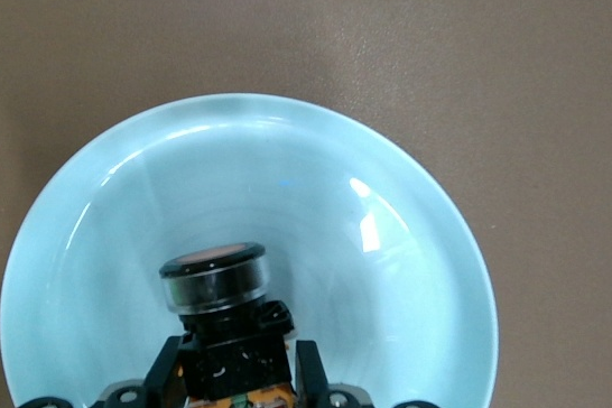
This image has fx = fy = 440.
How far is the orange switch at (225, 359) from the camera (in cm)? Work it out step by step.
Actual span ≈ 3.5 cm
Edge pixels: (180, 366), (286, 350)
Apparent span = √((286 − 180)² + (366 − 350)²) = 107 px
Depth = focal length × actual span / apparent span = 440 × 3.5 / 107 = 14.4 cm
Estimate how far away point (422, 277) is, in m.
0.164
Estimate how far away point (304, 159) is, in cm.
15.9
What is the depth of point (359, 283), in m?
0.167
